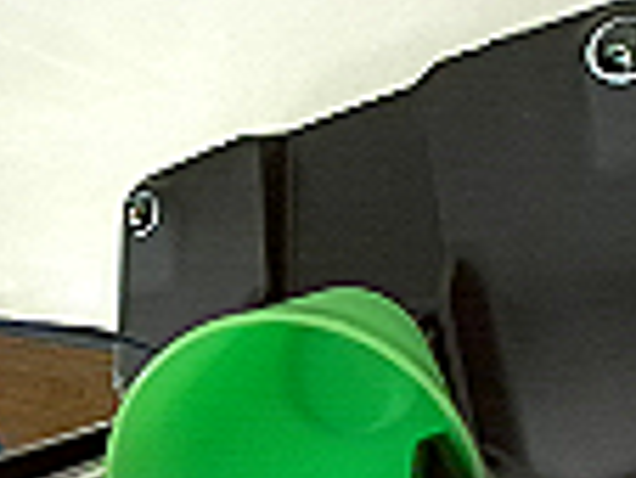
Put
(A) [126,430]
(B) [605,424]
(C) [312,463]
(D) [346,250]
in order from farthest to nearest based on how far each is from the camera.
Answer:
(D) [346,250]
(B) [605,424]
(C) [312,463]
(A) [126,430]

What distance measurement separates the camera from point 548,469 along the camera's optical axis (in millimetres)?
359

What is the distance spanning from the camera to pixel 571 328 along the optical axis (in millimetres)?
367

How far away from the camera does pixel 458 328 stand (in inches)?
15.86

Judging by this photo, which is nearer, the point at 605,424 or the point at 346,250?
the point at 605,424

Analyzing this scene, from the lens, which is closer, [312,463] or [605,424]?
[312,463]

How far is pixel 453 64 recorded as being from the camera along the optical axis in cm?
45.0

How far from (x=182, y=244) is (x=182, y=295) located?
59mm

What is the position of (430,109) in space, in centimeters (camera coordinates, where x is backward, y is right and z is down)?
(-45.5, 10.3, -11.9)

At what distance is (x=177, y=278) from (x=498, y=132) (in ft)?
1.281

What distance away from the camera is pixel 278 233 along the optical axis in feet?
1.854

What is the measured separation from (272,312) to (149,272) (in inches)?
20.90

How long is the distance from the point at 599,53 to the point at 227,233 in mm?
401

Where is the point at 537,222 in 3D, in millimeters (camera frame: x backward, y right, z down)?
(-391, 176, -14)

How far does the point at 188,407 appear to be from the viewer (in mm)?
156

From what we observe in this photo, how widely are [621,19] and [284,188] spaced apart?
1.206 ft

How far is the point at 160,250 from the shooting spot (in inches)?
24.83

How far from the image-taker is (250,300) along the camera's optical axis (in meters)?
0.542

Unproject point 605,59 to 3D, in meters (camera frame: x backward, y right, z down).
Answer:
(-0.376, 0.225, -0.142)

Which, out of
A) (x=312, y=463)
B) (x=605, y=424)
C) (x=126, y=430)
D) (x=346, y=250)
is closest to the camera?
(x=126, y=430)

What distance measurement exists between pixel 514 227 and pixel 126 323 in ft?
1.550

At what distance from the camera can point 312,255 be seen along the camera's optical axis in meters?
0.551

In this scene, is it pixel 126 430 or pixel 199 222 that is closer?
pixel 126 430
